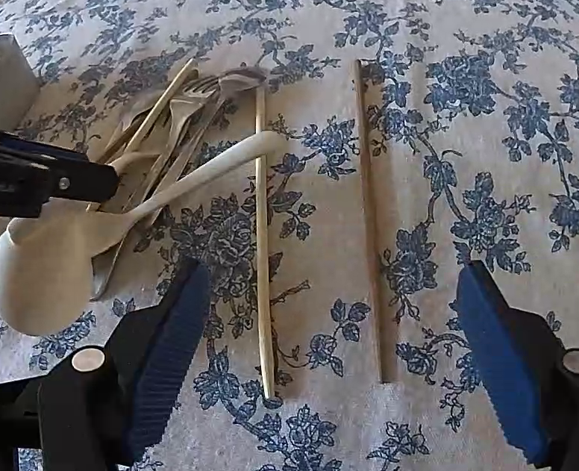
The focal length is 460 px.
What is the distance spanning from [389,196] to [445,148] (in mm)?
47

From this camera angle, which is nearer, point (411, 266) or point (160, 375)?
point (160, 375)

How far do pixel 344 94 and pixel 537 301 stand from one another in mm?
173

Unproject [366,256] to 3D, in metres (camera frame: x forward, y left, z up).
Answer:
(0.216, -0.036, -0.010)

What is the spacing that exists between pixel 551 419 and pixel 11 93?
1.258ft

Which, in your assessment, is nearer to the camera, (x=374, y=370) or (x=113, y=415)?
(x=113, y=415)

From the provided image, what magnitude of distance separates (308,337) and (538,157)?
159 millimetres

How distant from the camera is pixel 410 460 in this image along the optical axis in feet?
0.533

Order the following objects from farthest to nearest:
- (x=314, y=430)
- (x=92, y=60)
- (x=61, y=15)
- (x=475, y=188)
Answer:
1. (x=61, y=15)
2. (x=92, y=60)
3. (x=475, y=188)
4. (x=314, y=430)

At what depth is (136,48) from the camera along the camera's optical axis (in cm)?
34.8

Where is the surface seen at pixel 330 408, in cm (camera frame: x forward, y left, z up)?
(18.0, -1.5, -7.2)

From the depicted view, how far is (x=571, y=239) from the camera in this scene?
0.198 meters

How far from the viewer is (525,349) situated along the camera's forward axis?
0.264 feet

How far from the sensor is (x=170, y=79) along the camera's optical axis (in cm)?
31.6

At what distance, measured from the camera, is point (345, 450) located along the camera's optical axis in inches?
6.67

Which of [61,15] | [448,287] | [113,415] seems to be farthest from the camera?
[61,15]

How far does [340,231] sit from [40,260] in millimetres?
147

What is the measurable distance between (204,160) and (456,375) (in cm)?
17.9

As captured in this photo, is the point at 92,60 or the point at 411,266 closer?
the point at 411,266

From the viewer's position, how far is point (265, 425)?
7.08 inches

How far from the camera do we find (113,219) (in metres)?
0.228

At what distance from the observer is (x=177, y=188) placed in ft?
0.784

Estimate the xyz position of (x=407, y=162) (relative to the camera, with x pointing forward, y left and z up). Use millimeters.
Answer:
(241, -64, 39)
